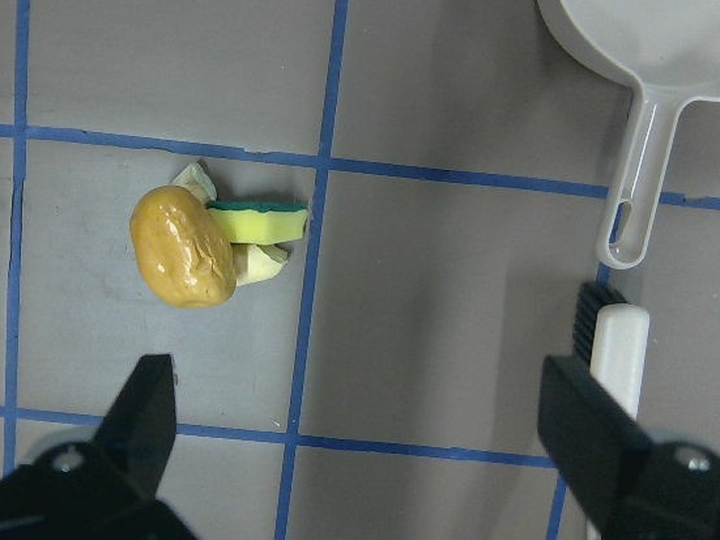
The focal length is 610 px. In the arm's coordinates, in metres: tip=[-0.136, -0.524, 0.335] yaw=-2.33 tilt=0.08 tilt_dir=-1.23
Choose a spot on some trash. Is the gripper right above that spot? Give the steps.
Trash: at (204, 246)
Where the gripper would land: (321, 216)
Gap right in the image ≈ -0.082 m
Gap up in the image ≈ -0.009 m
Image right, in the arm's axes = (cos(yaw), sin(yaw)) = (cos(-2.33), sin(-2.33)) = (-0.688, -0.725)
Image up, in the arm's axes = (-sin(yaw), cos(yaw)) = (0.725, -0.688)
Move = gap right × image right + gap up × image up = -0.082 × (-0.688, -0.725) + (-0.009) × (0.725, -0.688) = (0.050, 0.066) m
Goal = tip + move = (-0.136, -0.524) + (0.050, 0.066) = (-0.086, -0.458) m
Distance to move = √(0.050² + 0.066²) = 0.083 m
Lined up (within 0.02 m)? 0.083 ≥ 0.02, so no
